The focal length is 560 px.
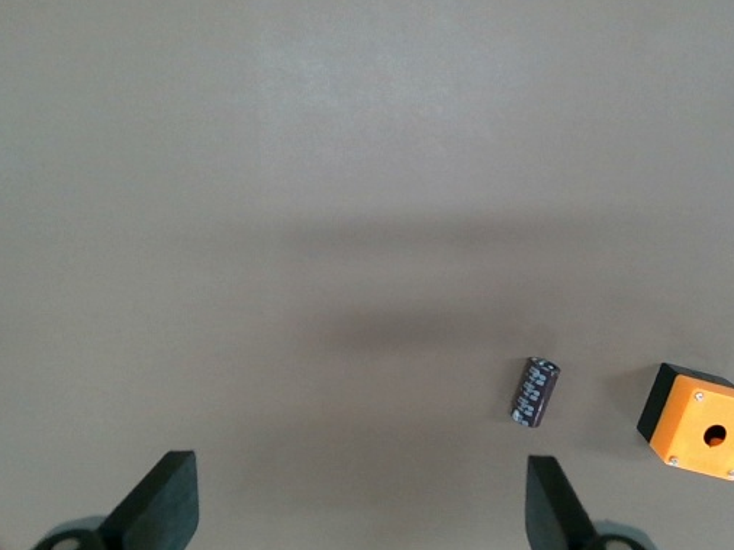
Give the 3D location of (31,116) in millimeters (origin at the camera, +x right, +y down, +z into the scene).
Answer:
(-302, -143, 520)

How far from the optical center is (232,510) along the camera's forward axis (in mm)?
601

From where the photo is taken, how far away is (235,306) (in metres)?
0.549

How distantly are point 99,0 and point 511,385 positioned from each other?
1.688ft

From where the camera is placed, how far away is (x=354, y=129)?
50.5 cm

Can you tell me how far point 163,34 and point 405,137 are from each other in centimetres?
23.0

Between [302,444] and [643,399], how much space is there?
0.348m

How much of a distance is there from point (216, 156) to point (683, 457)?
0.507 m

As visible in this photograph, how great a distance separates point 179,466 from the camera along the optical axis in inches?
5.64

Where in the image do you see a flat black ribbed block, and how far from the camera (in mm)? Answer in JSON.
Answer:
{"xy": [534, 392], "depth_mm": 528}

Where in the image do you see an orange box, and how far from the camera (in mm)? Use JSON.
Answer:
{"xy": [702, 423], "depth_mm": 485}

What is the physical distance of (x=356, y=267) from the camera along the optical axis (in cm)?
53.4

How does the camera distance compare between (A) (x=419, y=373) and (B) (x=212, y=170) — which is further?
(A) (x=419, y=373)

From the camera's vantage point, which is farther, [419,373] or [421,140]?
[419,373]

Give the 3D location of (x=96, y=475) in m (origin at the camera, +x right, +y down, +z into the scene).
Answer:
(-0.279, 0.207, 0.600)

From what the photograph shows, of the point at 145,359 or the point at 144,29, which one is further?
the point at 145,359

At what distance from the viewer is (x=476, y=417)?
563mm

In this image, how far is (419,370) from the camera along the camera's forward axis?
1.818ft

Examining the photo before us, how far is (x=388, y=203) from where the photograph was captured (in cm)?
51.8
